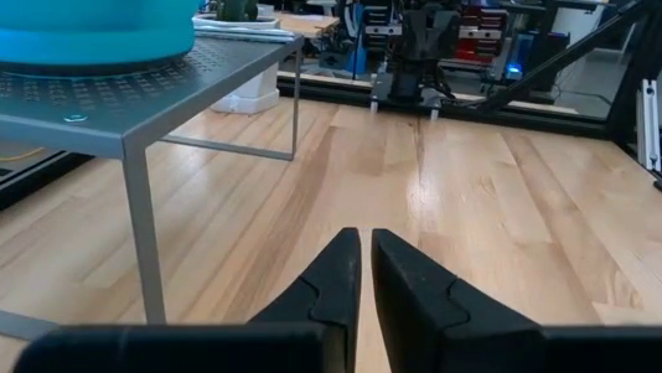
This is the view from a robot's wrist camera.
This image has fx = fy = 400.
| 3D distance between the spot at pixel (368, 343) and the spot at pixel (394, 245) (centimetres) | 20.4 |
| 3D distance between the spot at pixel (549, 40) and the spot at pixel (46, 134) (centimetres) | 405.1 |
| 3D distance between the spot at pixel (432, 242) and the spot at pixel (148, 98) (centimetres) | 27.6 |
